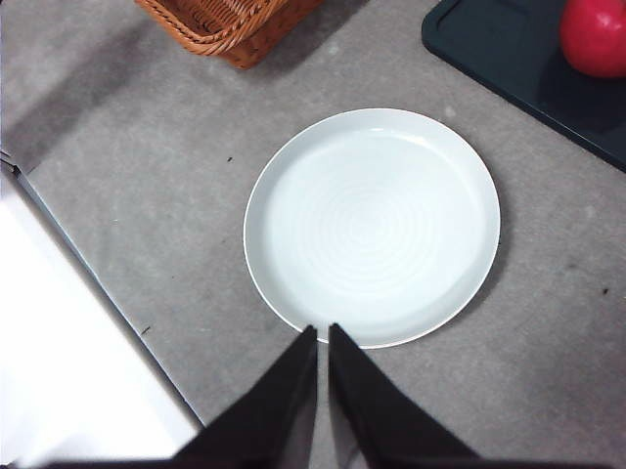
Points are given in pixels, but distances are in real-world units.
The direct distance between the spot at <140, 107> and the spot at <76, 227> works out to 13 centimetres.
In this image, the depth of the spot at <151, 146> is roughly 41 centimetres.
The picture puts the spot at <140, 107> at a depth of 43 centimetres.
